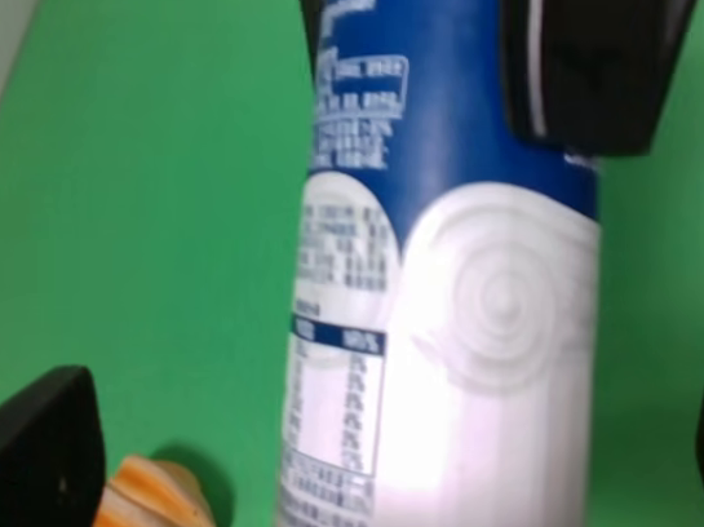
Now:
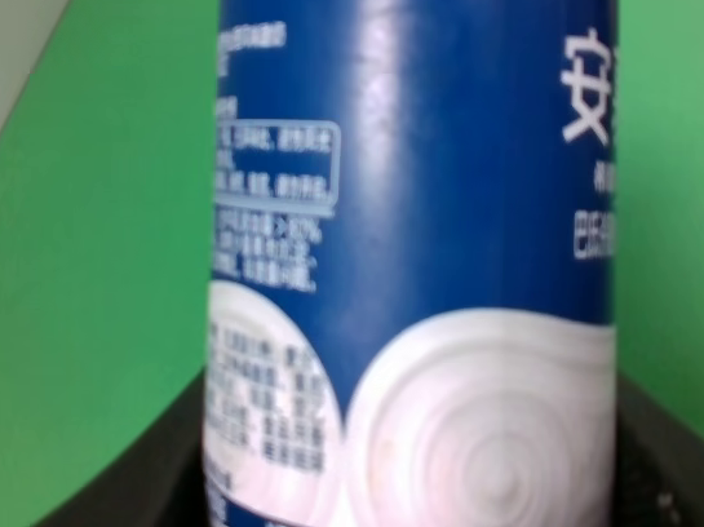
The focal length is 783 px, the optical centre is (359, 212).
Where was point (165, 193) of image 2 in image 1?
[143, 154]
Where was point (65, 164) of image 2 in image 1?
[51, 141]
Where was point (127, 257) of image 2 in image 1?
[115, 213]
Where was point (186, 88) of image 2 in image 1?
[153, 61]
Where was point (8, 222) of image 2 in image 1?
[6, 197]
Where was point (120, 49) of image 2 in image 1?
[91, 34]
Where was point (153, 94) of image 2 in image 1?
[124, 70]
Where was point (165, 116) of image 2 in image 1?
[137, 88]
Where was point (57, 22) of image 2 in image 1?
[31, 17]
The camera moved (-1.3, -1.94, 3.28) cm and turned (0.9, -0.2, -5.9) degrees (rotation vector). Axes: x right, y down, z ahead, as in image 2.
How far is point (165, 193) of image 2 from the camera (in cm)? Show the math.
Match in image 1: (143, 154)
Lens distortion: small
With the camera's turn undone = (143, 154) rotated by (-0.9, 0.2, 5.9) degrees = (153, 145)
Disparity in y = 145 - 193 = -48 px
Pixels from centre = 145 - 212 = -67 px
Depth = (focal length * move down - pixels from centre * move ahead) / disparity = (783 * (-1.94) - (-67) * 3.28) / (-48) = (-1519.02 - (-219.76)) / (-48) = -1299.26 / (-48) = 27.1 cm
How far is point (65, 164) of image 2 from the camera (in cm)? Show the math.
Match in image 1: (51, 141)
Lens distortion: small
With the camera's turn undone = (51, 141) rotated by (-0.9, 0.2, 5.9) degrees = (63, 122)
Disparity in y = 122 - 164 = -42 px
Pixels from centre = 122 - 212 = -90 px
Depth = (focal length * move down - pixels from centre * move ahead) / disparity = (783 * (-1.94) - (-90) * 3.28) / (-42) = (-1519.02 - (-295.2)) / (-42) = -1223.82 / (-42) = 29.1 cm
